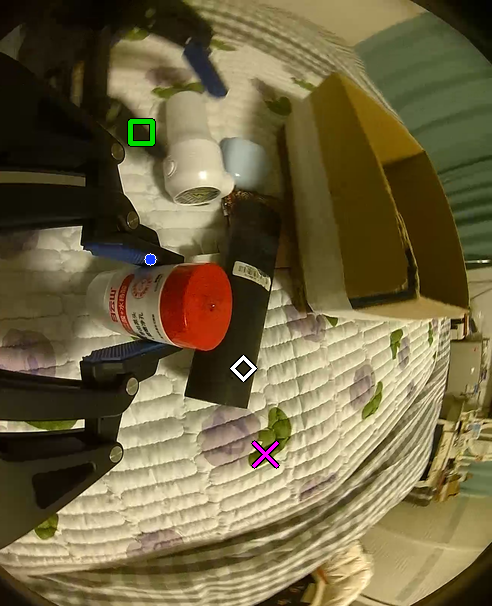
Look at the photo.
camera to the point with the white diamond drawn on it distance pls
133 mm

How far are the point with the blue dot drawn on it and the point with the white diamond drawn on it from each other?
81 mm

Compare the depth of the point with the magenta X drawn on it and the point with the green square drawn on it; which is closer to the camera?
the point with the green square drawn on it

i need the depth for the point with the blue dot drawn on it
94 mm

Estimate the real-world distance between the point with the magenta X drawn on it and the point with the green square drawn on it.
225 mm

